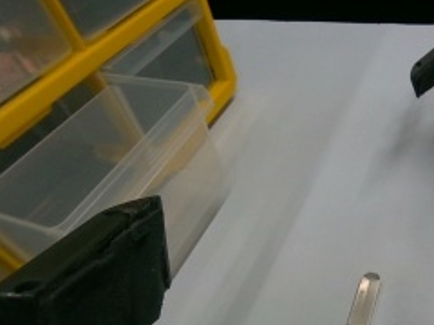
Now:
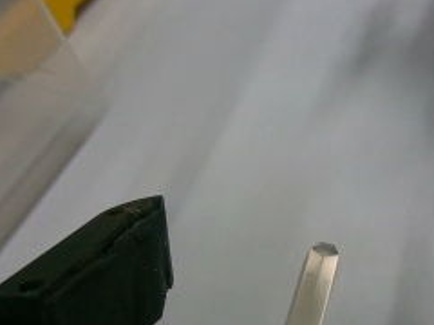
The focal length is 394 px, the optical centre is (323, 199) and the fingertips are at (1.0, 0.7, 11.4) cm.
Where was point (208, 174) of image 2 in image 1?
[295, 232]
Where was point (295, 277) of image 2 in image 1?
[353, 293]
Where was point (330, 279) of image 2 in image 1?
[375, 294]
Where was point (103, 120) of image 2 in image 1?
[227, 198]
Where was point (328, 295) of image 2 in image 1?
[373, 303]
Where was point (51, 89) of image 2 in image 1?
[194, 179]
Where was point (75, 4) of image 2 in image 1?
[209, 121]
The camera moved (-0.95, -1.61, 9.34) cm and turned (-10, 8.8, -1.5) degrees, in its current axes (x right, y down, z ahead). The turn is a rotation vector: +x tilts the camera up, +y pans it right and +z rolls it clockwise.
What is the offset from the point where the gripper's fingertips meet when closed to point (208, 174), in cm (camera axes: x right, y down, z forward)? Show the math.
Match in image 1: (295, 232)
Lens distortion: small
With the camera's turn undone = (295, 232) rotated by (10, -8.8, 1.5) degrees = (233, 161)
Shift in x = 233 - 208 = 25 px
Pixels from centre = 233 - 323 = -90 px
Depth = (focal length * move right - pixels from centre * move ahead) / shift = (394 * (-0.95) - (-90) * 9.34) / 25 = (-374.3 - (-840.6)) / 25 = 466.3 / 25 = 18.7 cm
Right of the camera = (x - centre x) * depth / focal length = (208 - 323) * 18.7 / 394 = -5.5 cm
Down from the camera = (y - centre y) * depth / focal length = (174 - 199) * 18.7 / 394 = -1.2 cm
From the fingertips = (right, down, depth) - fingertips = (-5.5, -1.2, 18.7) - (1.0, 0.7, 11.4) = (-6.5, -1.9, 7.3) cm
Would closing now pinch that exact spot? no
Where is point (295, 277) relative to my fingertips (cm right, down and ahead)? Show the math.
Match in image 1: (353, 293)
Lens distortion: small
With the camera's turn undone = (353, 293) rotated by (10, -8.8, 1.5) degrees = (291, 222)
Shift in y = 222 - 277 = -55 px
Pixels from centre = 222 - 199 = 23 px
Depth = (focal length * move down - pixels from centre * move ahead) / shift = (394 * (-1.61) - 23 * 9.34) / (-55) = (-634.34 - 214.82) / (-55) = -849.16 / (-55) = 15.4 cm
Right of the camera = (x - centre x) * depth / focal length = (295 - 323) * 15.4 / 394 = -1.1 cm
Down from the camera = (y - centre y) * depth / focal length = (277 - 199) * 15.4 / 394 = 3.0 cm
From the fingertips = (right, down, depth) - fingertips = (-1.1, 3.0, 15.4) - (1.0, 0.7, 11.4) = (-2.1, 2.3, 4.0) cm
Would closing now pinch that exact spot? no
